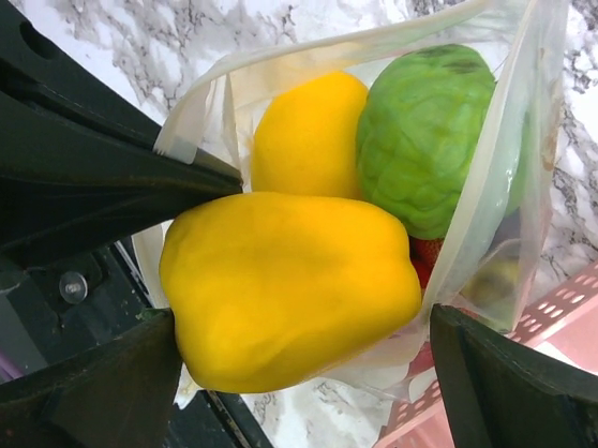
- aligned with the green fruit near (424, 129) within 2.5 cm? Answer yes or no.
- no
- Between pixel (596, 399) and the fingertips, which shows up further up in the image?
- the fingertips
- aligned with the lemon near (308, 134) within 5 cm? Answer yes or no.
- yes
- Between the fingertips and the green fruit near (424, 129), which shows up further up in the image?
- the green fruit near (424, 129)
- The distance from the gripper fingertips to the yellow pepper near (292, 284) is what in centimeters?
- approximately 2.3 cm
